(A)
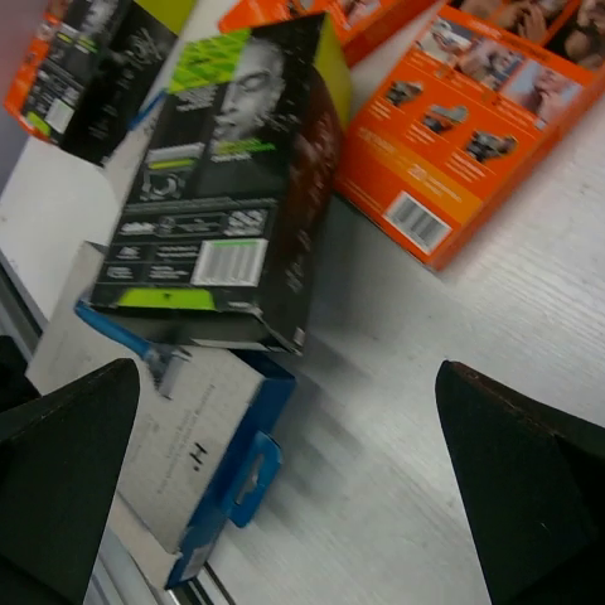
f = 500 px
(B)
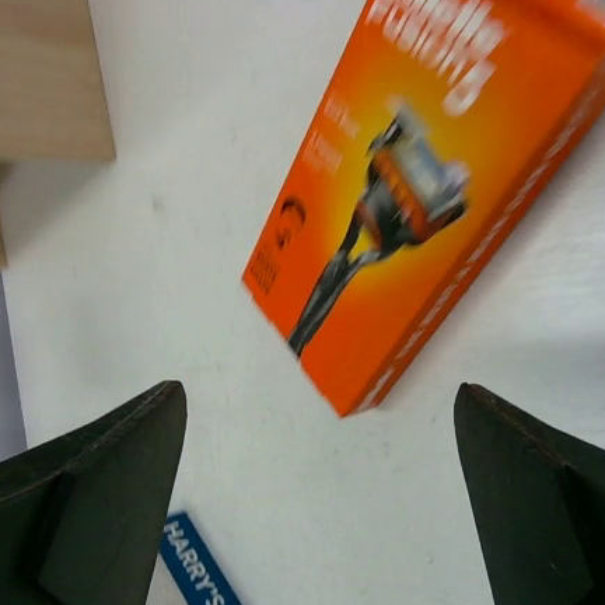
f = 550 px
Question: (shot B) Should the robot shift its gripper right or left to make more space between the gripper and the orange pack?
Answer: Left

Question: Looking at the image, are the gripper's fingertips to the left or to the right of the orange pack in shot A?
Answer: Left

